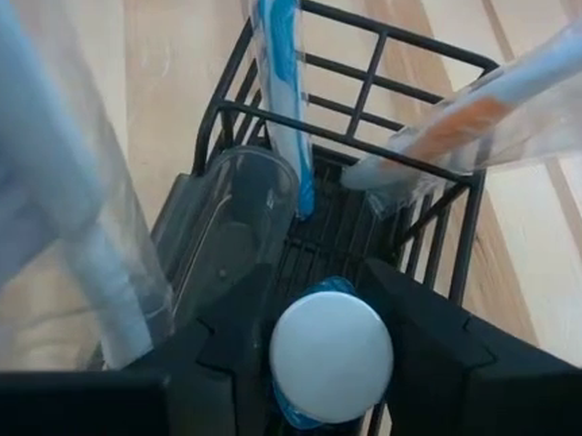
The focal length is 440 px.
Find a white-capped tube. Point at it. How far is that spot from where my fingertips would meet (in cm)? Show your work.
Where the fingertips would meet: at (322, 273), depth ≈ 11.0 cm
White-capped tube: at (330, 352), depth ≈ 7.8 cm
Forward = object depth - fingertip depth = 7.8 - 11.0 = -3.2 cm
Right of the fingertips ≈ -0.2 cm
Down from the fingertips ≈ 0.9 cm
Distance = sqrt(forward^2 + right^2 + down^2) = sqrt((-3.2)^2 + (-0.2)^2 + 0.9^2) = 3.3 cm
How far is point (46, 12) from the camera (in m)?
0.250
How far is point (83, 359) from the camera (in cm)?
18.7
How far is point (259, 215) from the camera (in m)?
0.118
